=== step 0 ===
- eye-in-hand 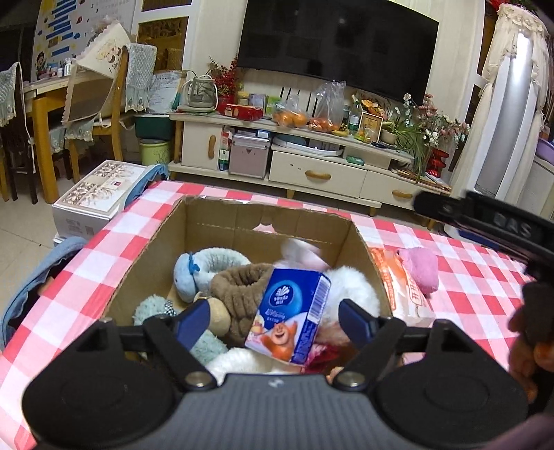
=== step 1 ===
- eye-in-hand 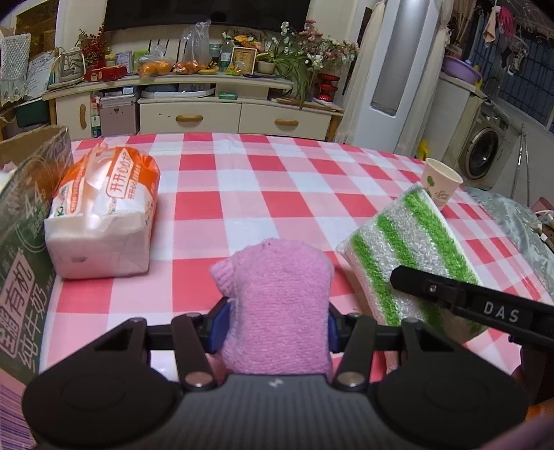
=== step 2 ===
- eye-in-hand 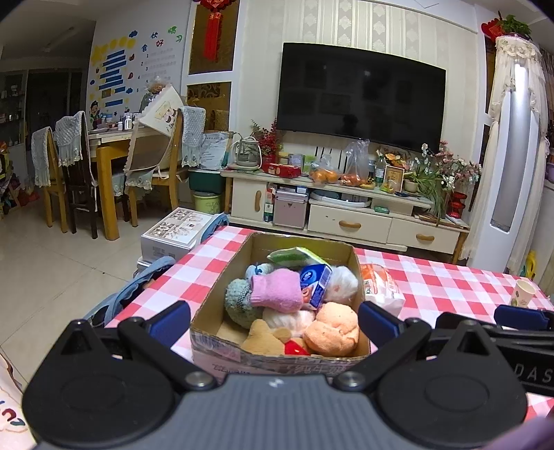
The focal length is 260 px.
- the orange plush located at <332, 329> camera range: 27.3 centimetres.
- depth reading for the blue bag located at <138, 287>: 46.9 centimetres.
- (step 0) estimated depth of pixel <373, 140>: 127.7 centimetres.
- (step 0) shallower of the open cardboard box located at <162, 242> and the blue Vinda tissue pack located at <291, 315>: The blue Vinda tissue pack.
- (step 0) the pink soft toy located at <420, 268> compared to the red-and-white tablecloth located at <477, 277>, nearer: The pink soft toy.
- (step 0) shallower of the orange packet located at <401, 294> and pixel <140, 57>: The orange packet located at <401, 294>.
